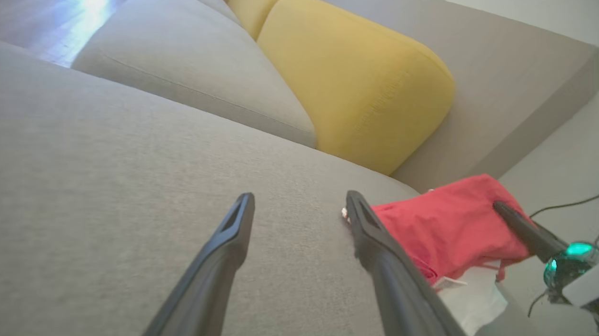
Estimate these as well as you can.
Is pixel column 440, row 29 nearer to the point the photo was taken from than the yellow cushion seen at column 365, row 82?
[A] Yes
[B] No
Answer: [B]
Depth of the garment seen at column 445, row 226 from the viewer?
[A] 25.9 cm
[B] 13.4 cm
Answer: [A]
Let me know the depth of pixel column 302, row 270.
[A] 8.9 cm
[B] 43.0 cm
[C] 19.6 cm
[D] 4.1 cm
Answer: [C]
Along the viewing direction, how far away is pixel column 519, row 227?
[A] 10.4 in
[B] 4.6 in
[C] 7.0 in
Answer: [A]
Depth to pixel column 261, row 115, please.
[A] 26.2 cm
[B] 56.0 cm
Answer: [B]
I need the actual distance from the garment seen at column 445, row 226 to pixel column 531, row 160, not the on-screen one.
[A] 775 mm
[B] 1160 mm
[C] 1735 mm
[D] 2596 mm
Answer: [A]
